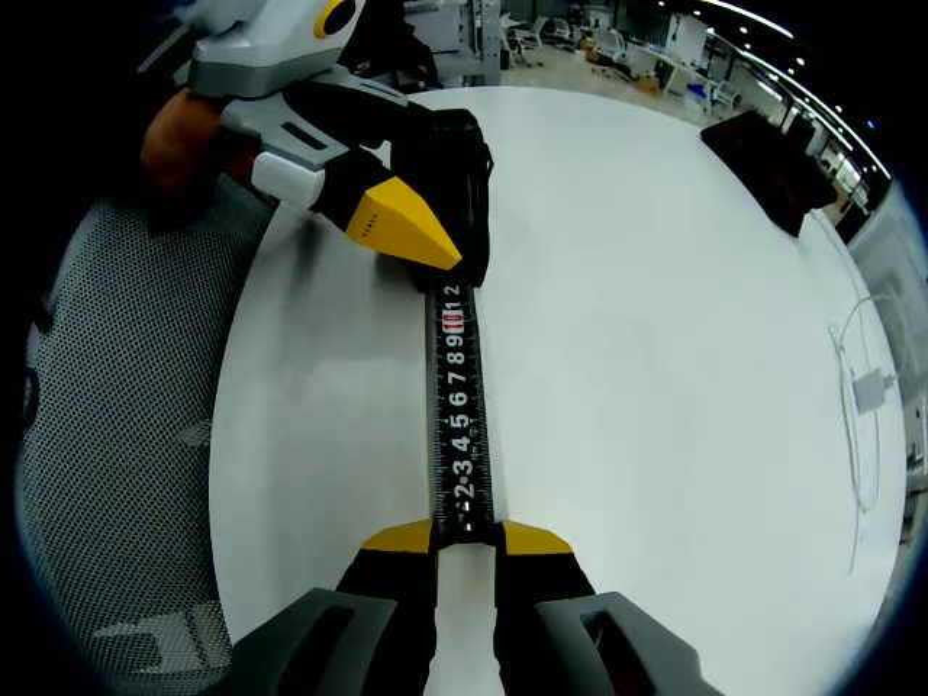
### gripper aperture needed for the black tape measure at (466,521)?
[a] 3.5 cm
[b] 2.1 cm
b

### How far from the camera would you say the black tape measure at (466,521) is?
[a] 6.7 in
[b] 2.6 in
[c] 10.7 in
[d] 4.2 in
d

